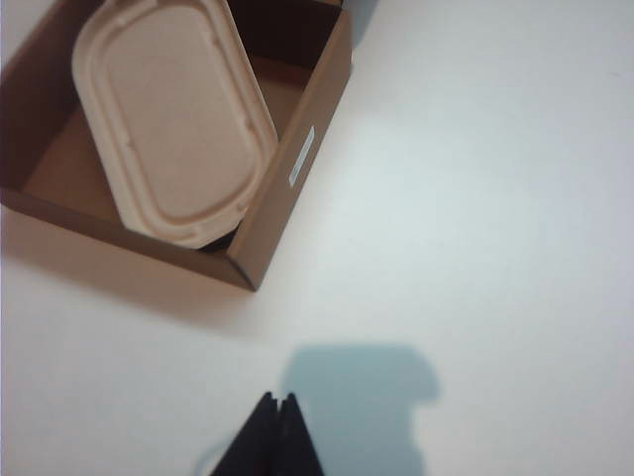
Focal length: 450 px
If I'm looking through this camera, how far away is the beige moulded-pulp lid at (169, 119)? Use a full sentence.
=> The distance from the camera to the beige moulded-pulp lid at (169, 119) is 31.1 cm.
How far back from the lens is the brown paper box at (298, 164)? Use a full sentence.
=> The estimated depth of the brown paper box at (298, 164) from the camera is 29.0 cm.
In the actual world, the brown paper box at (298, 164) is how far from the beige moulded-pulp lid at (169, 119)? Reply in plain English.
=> Straight-line distance, the brown paper box at (298, 164) to the beige moulded-pulp lid at (169, 119): 9.8 cm.
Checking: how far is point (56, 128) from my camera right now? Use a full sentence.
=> The distance from the camera to point (56, 128) is 34.9 cm.
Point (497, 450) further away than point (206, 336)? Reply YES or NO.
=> NO
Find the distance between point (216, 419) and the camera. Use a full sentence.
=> The range from the camera to point (216, 419) is 26.6 cm.
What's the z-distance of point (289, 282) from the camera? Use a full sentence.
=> The z-distance from the camera to point (289, 282) is 29.3 cm.
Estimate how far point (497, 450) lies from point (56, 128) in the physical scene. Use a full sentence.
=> The straight-line distance between point (56, 128) and point (497, 450) is 37.4 cm.
